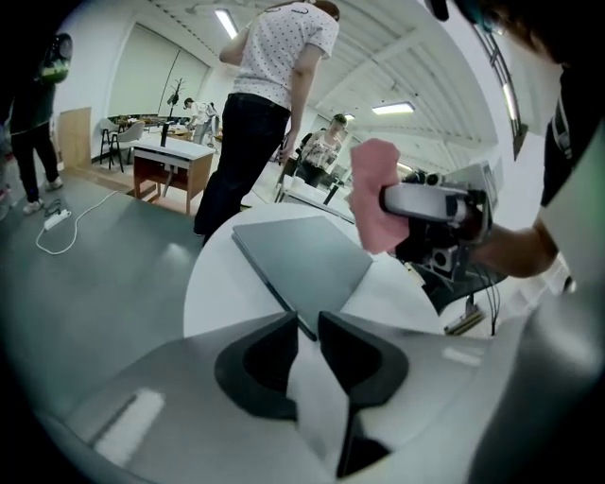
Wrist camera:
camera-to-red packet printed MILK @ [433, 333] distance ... red packet printed MILK not found
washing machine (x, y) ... not in this picture
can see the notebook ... true
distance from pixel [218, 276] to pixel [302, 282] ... 8.8 centimeters
